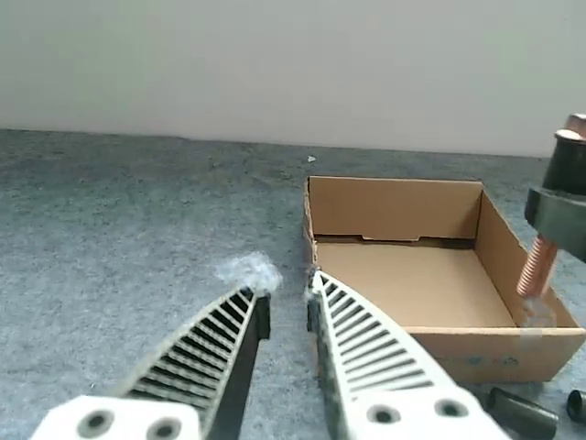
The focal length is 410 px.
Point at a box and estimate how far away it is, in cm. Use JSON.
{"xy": [394, 210], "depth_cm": 34.9}
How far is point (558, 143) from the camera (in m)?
0.147
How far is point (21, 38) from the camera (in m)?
0.410
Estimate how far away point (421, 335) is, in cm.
22.7
